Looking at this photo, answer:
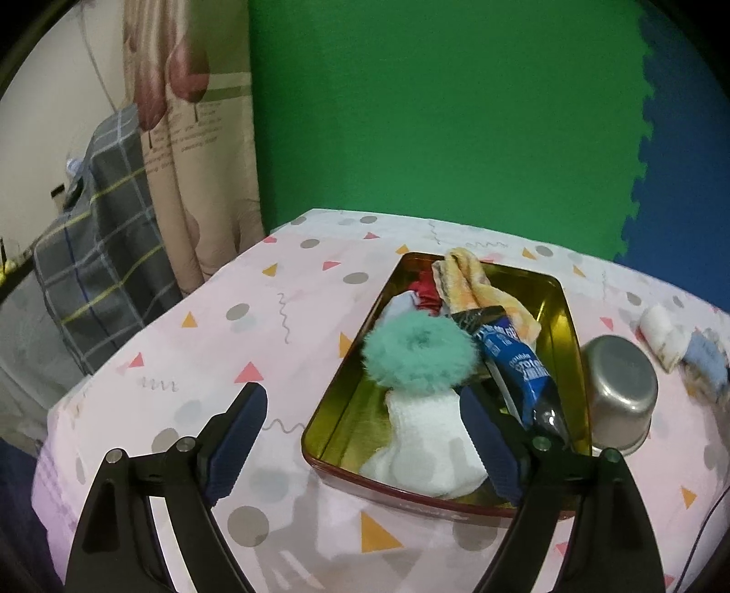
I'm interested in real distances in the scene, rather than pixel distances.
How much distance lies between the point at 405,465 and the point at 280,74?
69.5 centimetres

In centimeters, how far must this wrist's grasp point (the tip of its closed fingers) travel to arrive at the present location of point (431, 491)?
7.9

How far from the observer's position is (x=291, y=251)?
430mm

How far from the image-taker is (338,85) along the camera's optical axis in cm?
40.8

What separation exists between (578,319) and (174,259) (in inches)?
25.34

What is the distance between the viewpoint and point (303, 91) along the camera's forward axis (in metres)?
0.442

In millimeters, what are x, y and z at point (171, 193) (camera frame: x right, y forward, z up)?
(-332, 374, 201)

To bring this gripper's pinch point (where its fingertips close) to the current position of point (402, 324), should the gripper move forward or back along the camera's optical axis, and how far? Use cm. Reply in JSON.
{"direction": "forward", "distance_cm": 7.4}

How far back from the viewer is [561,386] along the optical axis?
0.186m

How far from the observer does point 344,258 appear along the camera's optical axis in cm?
39.6

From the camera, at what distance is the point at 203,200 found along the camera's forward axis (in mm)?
401

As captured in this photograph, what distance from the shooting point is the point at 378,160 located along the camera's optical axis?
1.547ft

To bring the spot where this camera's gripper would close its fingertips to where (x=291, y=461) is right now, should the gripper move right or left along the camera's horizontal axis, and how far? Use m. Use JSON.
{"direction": "left", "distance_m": 0.052}

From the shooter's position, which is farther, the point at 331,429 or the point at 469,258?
the point at 469,258

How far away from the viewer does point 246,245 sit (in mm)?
592

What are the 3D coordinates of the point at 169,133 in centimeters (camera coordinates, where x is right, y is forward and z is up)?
(-32.5, 31.8, 29.6)

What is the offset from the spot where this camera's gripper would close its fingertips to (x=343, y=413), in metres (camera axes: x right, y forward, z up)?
(-0.015, 0.079, -0.046)

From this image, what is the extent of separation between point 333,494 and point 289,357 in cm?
13.6

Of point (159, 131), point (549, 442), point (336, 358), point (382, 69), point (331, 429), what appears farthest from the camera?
point (382, 69)

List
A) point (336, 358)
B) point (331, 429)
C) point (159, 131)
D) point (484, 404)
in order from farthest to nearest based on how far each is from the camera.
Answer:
1. point (159, 131)
2. point (336, 358)
3. point (331, 429)
4. point (484, 404)

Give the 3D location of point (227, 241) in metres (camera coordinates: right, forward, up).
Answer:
(-0.262, 0.488, 0.131)

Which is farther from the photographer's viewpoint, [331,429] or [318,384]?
[318,384]

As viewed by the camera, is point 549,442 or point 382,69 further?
point 382,69

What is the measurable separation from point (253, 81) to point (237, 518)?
771mm

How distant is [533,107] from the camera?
0.290 metres

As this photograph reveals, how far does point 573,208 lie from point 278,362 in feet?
1.609

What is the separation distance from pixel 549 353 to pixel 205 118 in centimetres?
58.0
